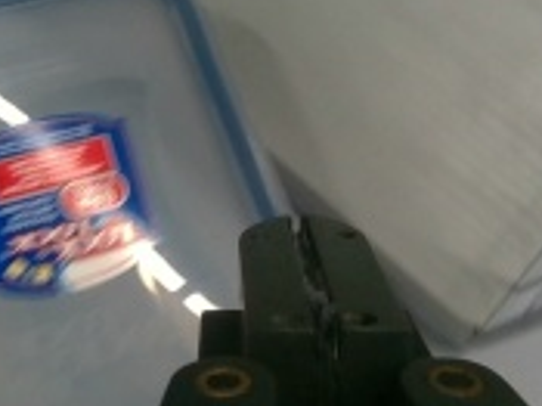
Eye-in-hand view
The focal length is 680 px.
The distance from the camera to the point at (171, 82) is 20.1 centimetres.
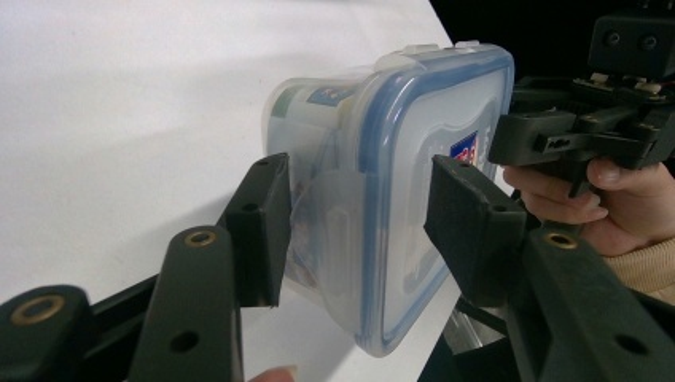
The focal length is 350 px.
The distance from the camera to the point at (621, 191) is 20.4 centimetres.
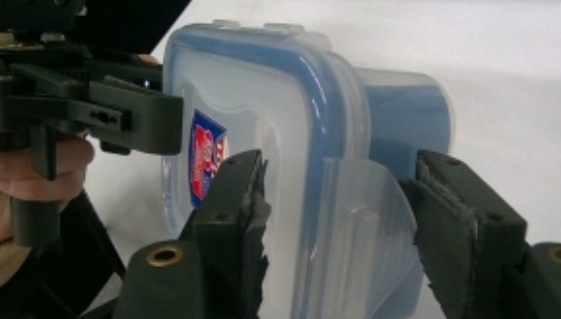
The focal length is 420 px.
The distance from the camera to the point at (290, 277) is 8.9 centimetres.
